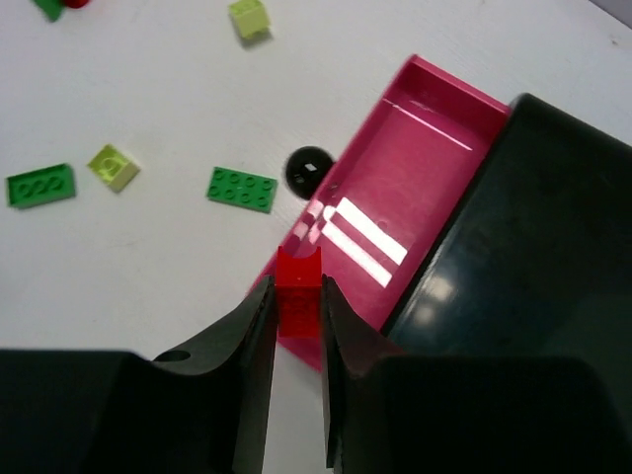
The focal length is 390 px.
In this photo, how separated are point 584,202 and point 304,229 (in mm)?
135

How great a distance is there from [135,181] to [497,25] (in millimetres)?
398

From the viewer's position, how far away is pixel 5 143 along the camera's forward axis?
1.325 feet

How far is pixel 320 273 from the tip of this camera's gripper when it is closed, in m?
0.02

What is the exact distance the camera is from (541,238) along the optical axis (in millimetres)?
174

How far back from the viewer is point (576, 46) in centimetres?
37.9

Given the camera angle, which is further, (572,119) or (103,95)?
(103,95)

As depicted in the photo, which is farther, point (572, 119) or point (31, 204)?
point (31, 204)

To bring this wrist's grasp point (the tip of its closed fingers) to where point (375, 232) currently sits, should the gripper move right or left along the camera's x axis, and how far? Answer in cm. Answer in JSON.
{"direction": "right", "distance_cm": 3.9}

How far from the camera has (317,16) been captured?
402 mm

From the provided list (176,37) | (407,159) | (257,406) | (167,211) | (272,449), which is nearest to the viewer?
(257,406)

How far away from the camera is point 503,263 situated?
0.571ft

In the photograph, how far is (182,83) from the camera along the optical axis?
0.40 metres

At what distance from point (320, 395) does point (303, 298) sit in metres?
0.24

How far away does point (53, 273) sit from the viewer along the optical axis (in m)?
0.38

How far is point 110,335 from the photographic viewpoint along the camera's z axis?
36.7 cm

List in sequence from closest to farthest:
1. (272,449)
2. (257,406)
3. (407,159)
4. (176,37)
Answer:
(257,406)
(407,159)
(272,449)
(176,37)

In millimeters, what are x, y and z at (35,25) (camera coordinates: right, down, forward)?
(-310, -240, 422)

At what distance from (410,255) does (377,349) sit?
13.5 cm

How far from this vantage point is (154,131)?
39.5 centimetres

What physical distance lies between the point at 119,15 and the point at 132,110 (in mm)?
114

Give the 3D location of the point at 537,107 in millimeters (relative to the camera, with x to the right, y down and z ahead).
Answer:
(109, -67, 189)

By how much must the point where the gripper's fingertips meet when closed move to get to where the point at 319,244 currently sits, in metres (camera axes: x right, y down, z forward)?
(0.008, -0.016, 0.066)

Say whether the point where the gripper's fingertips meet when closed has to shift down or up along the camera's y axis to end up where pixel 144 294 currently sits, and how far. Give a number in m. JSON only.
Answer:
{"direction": "down", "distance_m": 0.034}

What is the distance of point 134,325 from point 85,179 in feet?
0.52

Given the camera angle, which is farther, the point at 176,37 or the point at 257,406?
the point at 176,37

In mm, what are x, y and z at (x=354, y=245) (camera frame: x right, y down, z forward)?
(21, 1, 215)
